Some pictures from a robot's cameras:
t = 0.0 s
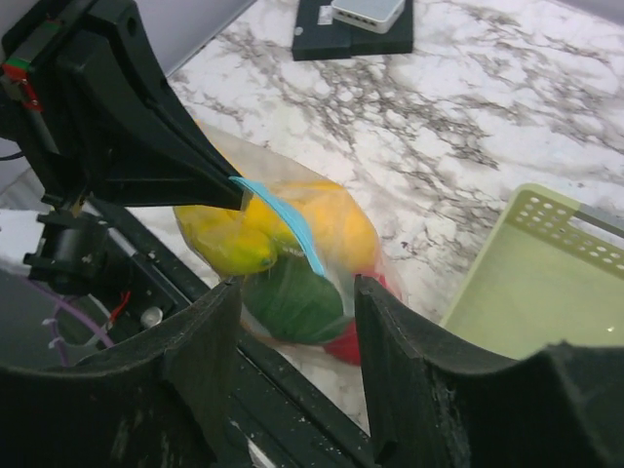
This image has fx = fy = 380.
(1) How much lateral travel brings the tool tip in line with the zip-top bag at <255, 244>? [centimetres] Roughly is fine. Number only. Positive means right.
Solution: -3
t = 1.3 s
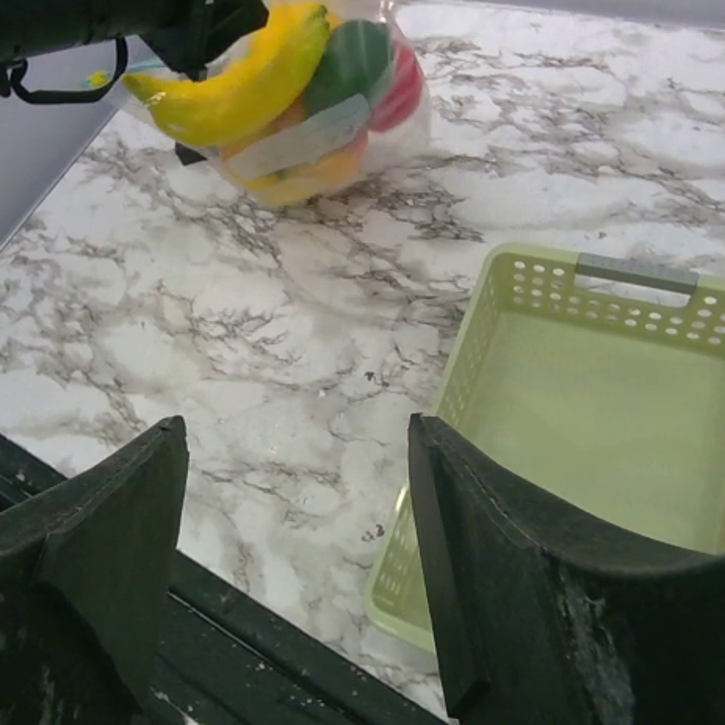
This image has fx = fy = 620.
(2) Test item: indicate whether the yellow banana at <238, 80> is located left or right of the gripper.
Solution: left
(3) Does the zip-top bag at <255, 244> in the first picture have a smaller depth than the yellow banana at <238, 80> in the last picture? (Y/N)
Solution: Y
